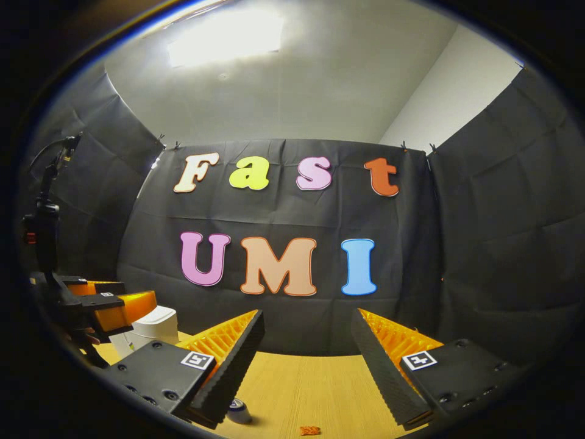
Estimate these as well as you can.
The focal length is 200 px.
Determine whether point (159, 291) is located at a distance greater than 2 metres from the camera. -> No.
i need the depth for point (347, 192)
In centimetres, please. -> Roughly 103.2 centimetres from the viewpoint.
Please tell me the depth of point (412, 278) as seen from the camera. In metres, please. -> 0.821 metres from the camera.
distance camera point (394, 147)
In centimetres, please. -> I'd estimate 115.1 centimetres.
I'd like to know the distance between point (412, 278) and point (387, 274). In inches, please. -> Best guess: 5.7 inches.
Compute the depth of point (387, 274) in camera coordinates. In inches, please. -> About 33.3 inches.
